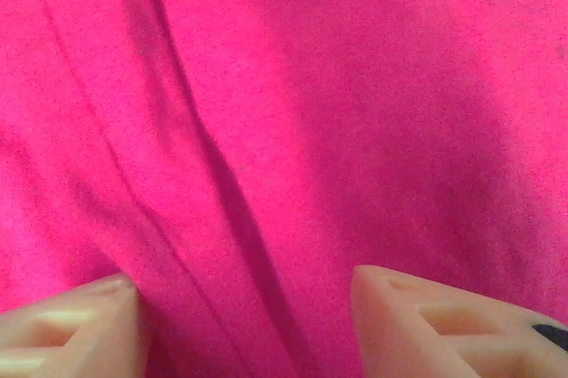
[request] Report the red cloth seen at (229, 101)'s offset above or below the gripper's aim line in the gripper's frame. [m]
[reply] Up: 0.030 meters.
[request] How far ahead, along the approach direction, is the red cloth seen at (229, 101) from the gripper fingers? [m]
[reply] Roughly 0.045 meters.
